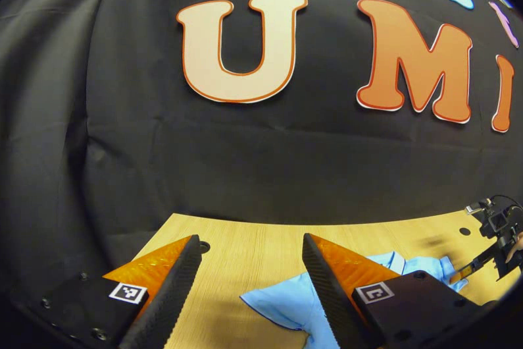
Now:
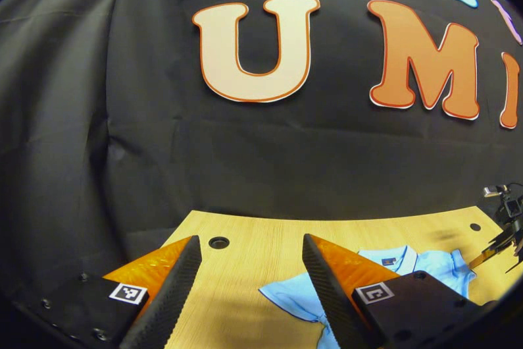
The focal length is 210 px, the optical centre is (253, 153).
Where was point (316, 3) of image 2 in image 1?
[303, 1]
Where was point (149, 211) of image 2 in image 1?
[129, 213]
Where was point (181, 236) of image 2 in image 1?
[161, 239]
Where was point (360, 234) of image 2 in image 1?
[345, 239]
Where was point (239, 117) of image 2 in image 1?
[221, 118]
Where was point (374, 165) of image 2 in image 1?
[360, 169]
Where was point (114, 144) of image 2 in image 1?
[94, 144]
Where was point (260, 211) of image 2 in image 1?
[242, 215]
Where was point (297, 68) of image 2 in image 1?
[281, 68]
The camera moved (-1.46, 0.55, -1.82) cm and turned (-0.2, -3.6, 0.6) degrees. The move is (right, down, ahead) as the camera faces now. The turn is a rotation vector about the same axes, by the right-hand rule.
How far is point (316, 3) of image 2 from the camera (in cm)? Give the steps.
Match in image 1: (303, 1)
Lens distortion: too large to triangulate
Estimated depth ≈ 36.3 cm
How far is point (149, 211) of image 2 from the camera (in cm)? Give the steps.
Match in image 1: (129, 213)
Lens distortion: too large to triangulate
Estimated depth ≈ 59.9 cm
